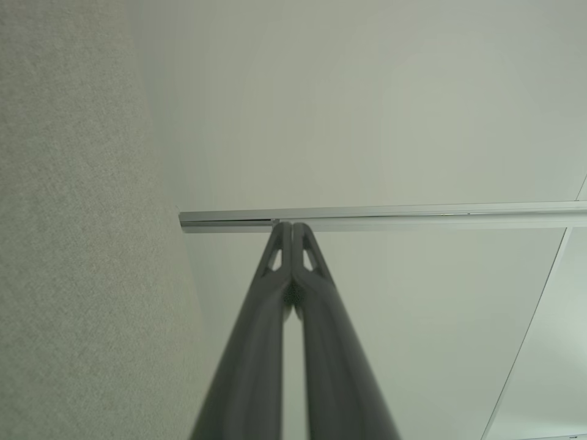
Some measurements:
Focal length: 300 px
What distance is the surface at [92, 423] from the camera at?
It's about 22.1 centimetres away.
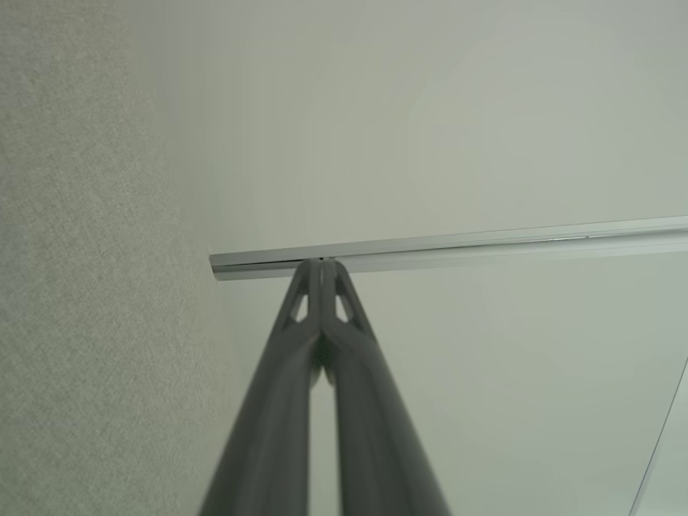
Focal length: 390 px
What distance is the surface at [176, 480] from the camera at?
It's about 29.2 centimetres away.
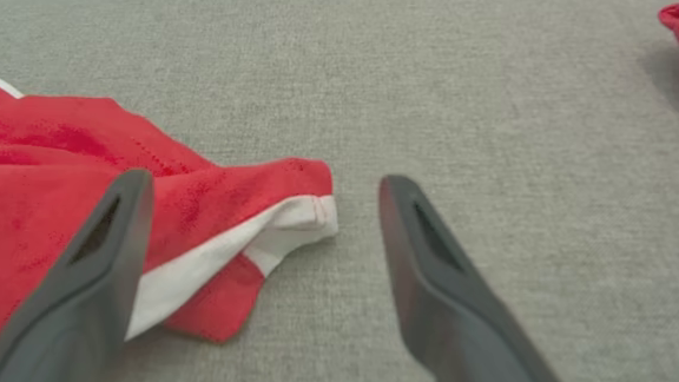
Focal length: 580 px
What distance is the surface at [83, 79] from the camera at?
It's about 25.9 centimetres away.
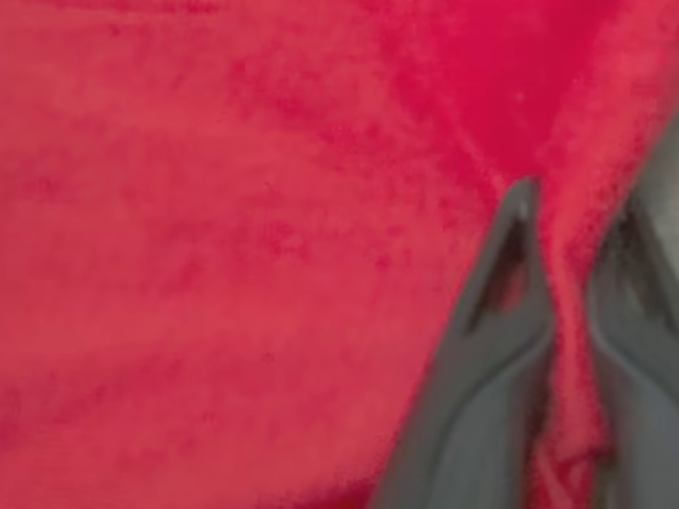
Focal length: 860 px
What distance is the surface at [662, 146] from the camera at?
It's about 9.5 centimetres away.
